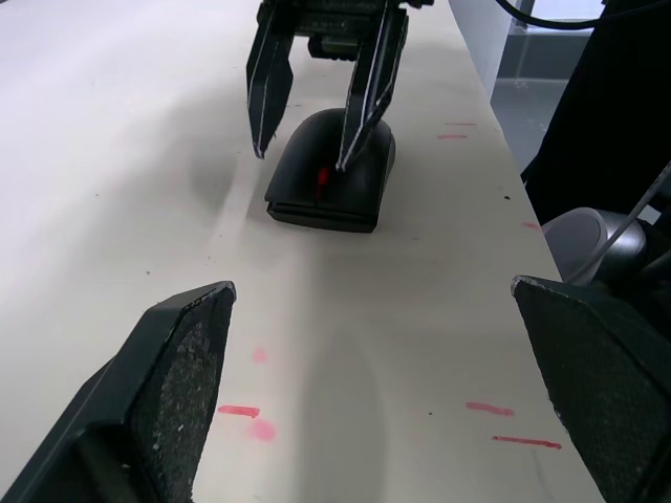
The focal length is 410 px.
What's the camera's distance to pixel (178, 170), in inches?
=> Estimated at 10.1 inches.
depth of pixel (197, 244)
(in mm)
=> I'd say 209 millimetres.
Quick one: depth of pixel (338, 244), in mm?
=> 208 millimetres, roughly.
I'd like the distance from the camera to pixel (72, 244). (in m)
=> Its depth is about 0.211 metres.
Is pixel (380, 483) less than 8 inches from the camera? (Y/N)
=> Y
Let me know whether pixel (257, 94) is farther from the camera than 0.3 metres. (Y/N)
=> N
